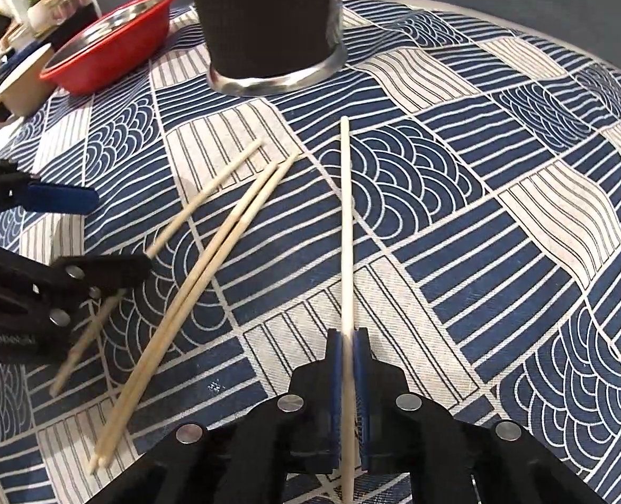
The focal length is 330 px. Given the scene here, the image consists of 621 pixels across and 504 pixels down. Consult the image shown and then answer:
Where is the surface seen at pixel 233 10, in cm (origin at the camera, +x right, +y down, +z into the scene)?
(-5.3, -15.4, 16.2)

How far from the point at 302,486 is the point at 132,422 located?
8.2cm

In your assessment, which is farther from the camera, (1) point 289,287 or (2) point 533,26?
(2) point 533,26

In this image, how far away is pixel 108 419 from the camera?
0.393 feet

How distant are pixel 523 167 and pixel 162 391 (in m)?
0.231

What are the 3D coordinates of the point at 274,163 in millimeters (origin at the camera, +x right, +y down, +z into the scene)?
(-20, -49, 176)

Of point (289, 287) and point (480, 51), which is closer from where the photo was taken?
point (289, 287)

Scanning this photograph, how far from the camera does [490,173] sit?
0.164 m

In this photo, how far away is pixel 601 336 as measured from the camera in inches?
4.37

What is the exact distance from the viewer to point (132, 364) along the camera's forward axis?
13.3cm

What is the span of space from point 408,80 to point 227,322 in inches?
8.17

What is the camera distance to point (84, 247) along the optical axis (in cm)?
17.0

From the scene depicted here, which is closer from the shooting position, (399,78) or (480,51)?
(399,78)

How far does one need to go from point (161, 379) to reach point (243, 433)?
0.081 meters

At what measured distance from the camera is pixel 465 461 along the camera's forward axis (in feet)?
0.176

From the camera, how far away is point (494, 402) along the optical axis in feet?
0.357

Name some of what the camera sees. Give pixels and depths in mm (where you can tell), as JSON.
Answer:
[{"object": "black cup", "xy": [262, 3], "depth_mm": 158}, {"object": "beige mug", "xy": [21, 85]}]

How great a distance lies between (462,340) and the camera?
123 mm
